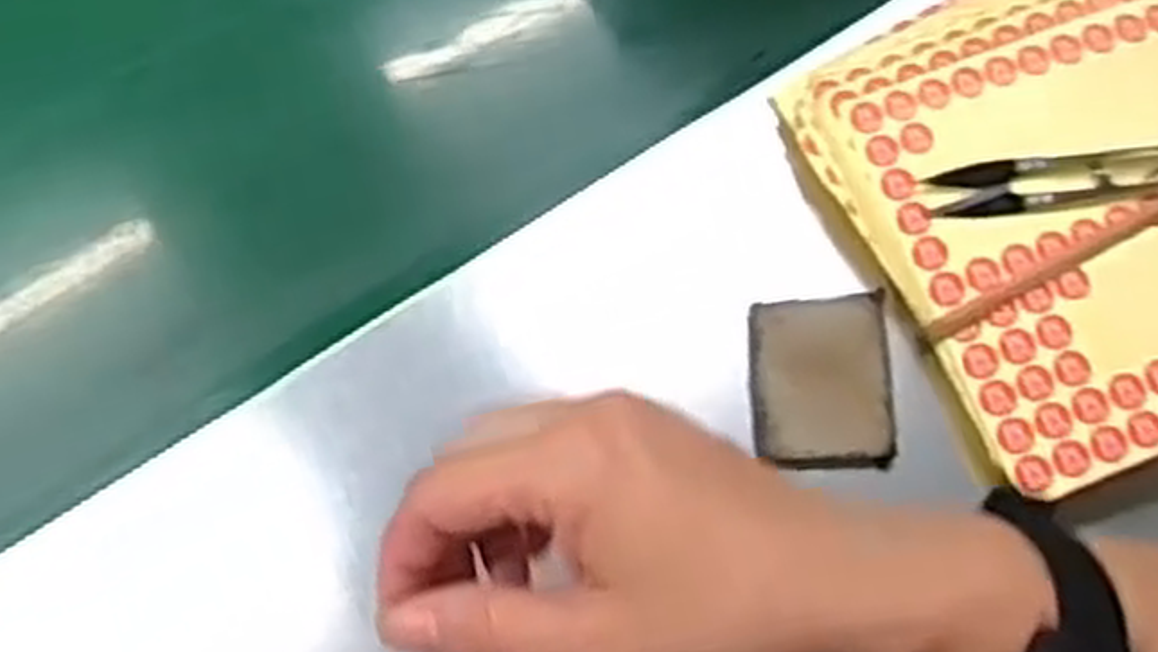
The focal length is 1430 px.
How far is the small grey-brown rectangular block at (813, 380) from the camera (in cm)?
52.3
